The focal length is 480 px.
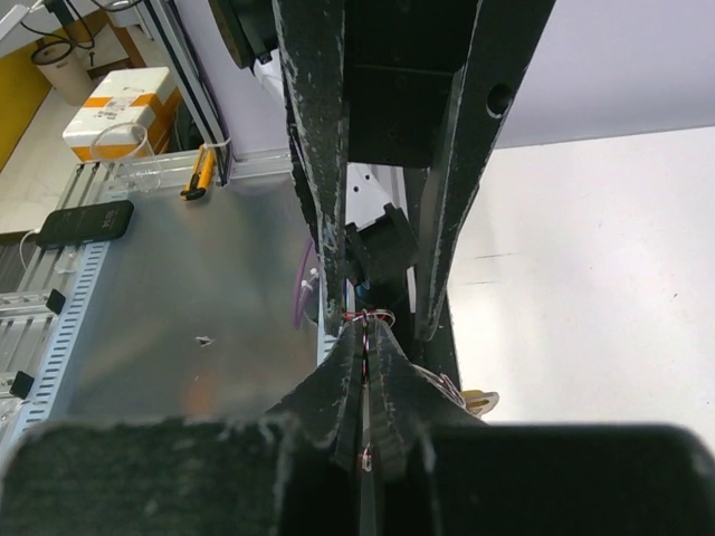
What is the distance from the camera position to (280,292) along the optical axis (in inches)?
25.74

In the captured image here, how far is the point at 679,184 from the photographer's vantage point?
26.20 inches

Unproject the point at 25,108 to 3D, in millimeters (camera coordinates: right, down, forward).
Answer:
(-1587, -760, 2332)

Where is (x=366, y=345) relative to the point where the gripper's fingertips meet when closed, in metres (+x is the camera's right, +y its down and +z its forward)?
(0.000, 0.000, -0.029)

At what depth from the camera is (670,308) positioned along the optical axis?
55.9 cm

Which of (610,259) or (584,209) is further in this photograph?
(584,209)

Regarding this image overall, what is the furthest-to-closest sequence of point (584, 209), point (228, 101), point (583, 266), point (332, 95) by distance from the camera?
point (228, 101) > point (584, 209) > point (583, 266) > point (332, 95)

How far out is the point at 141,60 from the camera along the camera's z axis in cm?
224.6

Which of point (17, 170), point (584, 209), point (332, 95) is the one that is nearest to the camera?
point (332, 95)

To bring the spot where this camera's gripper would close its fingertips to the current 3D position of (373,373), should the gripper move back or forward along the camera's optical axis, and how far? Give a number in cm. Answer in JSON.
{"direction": "back", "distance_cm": 4.8}

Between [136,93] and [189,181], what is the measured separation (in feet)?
2.004

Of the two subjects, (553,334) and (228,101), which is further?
(228,101)

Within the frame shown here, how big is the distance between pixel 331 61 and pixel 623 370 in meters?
0.523

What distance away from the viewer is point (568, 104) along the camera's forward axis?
74.5cm

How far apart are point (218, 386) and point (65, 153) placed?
81.80 inches

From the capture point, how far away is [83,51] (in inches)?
95.26

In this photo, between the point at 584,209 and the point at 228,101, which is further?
the point at 228,101

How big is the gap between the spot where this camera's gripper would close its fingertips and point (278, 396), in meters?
0.447

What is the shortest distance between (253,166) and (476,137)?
0.709 m

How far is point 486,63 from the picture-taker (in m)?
0.134

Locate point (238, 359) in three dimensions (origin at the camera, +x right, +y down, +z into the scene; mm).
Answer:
(-147, 113, 602)

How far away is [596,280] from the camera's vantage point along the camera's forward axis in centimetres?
59.4

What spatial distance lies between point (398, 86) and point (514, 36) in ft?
0.120

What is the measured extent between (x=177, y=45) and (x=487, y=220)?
0.483 m

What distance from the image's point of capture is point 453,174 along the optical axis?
0.150 metres

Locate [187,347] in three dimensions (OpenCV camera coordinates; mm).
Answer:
(-218, 103, 623)

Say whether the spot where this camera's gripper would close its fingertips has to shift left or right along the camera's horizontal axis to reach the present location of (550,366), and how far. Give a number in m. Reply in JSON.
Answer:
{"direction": "right", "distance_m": 0.216}
